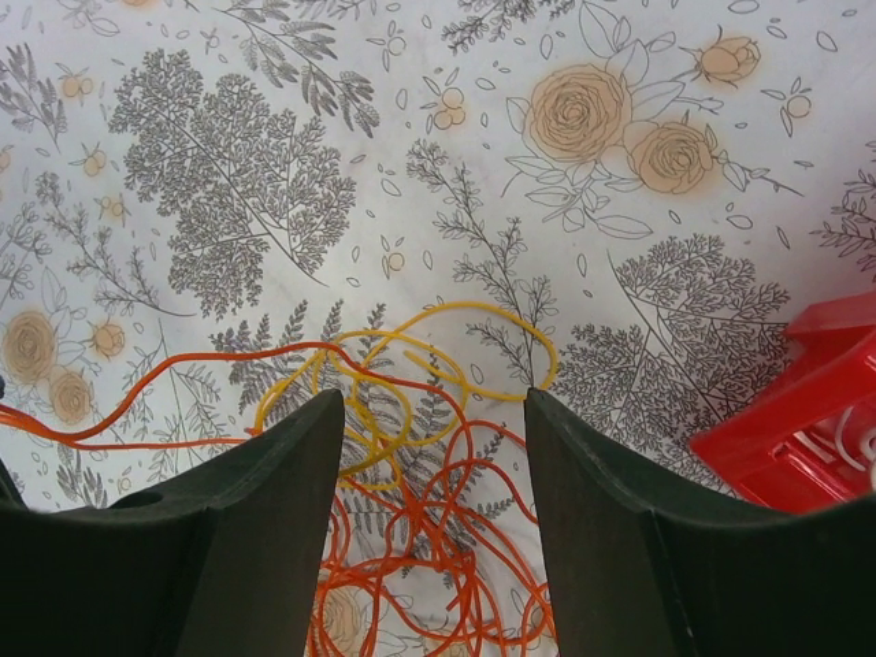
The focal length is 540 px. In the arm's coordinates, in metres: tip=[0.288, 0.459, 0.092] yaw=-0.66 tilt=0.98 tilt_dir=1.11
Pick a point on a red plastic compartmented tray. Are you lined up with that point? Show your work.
Red plastic compartmented tray: at (798, 452)
Going straight down, the gripper lands at: (486, 396)
Offset right in the picture ≈ 0.096 m
Offset up in the picture ≈ -0.013 m
Picture right, in the arm's axes = (cos(yaw), sin(yaw)) = (cos(-0.66), sin(-0.66)) = (0.790, -0.613)
Picture up, in the arm's axes = (-sin(yaw), cos(yaw)) = (0.613, 0.790)
Move = offset right × picture right + offset up × picture up = 0.096 × (0.790, -0.613) + (-0.013) × (0.613, 0.790) = (0.068, -0.069) m
Target = tip + move = (0.288, 0.459) + (0.068, -0.069) = (0.356, 0.390) m
Distance to move = √(0.068² + (-0.069)²) = 0.097 m
Lined up (within 0.02 m)? 0.097 ≥ 0.02, so no
